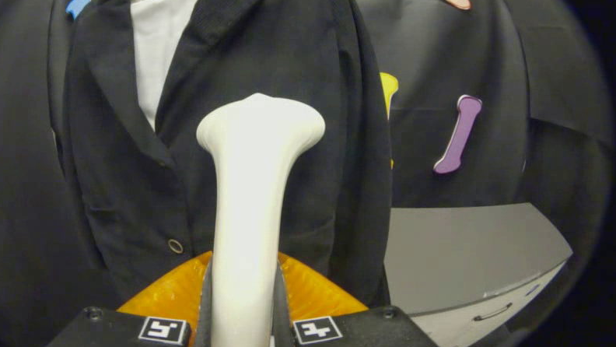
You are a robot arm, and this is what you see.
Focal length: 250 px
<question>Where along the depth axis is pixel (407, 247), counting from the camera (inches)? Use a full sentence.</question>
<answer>Seen from the camera, pixel (407, 247) lies at a depth of 14.4in.</answer>
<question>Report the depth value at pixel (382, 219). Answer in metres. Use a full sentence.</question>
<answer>In this image, the depth of pixel (382, 219) is roughly 0.283m.</answer>
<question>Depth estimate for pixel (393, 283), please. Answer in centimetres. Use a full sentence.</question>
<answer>Along the camera's viewing axis, pixel (393, 283) is 29.3cm out.</answer>
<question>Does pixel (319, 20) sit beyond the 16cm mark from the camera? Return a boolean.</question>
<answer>True</answer>
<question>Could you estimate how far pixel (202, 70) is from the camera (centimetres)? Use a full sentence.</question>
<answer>The estimated depth of pixel (202, 70) from the camera is 19.8cm.</answer>
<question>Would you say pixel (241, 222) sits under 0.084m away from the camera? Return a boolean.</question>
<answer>False</answer>
